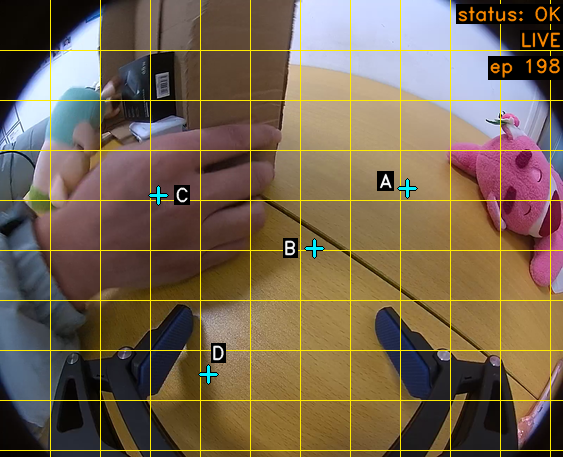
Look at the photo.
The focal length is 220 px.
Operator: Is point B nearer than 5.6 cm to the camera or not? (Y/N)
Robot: N
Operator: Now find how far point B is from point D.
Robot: Around 10.0 cm.
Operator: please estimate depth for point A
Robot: Maybe 18.5 cm.
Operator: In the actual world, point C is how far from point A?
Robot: About 20.9 cm.
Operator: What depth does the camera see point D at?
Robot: Depth: 9.3 cm.
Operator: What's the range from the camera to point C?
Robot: I'd estimate 8.3 cm.
